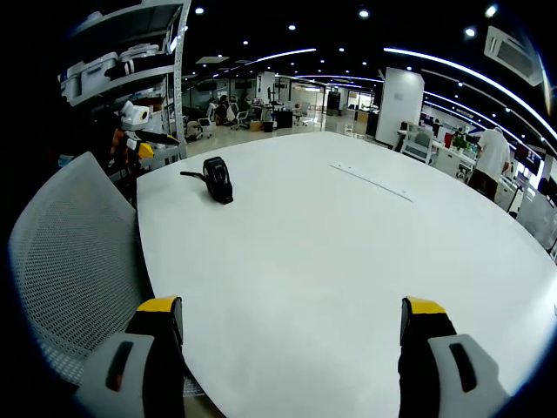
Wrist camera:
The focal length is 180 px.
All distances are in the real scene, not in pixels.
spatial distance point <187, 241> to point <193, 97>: 6.886 m.
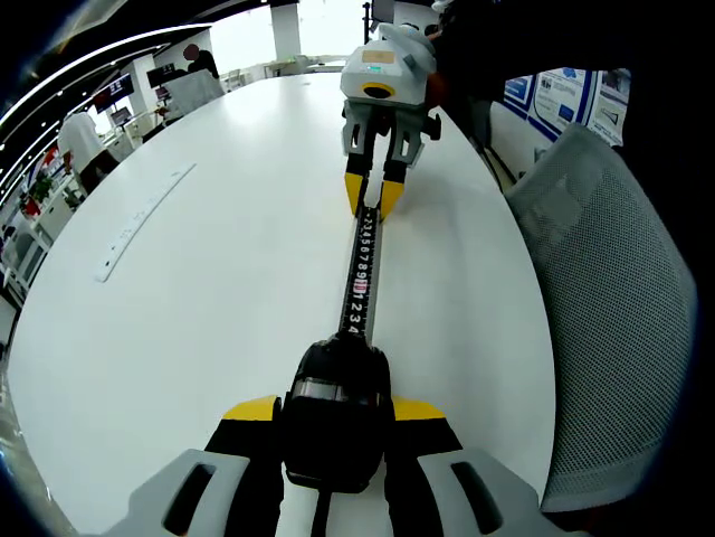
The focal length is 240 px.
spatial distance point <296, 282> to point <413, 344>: 0.117 m.
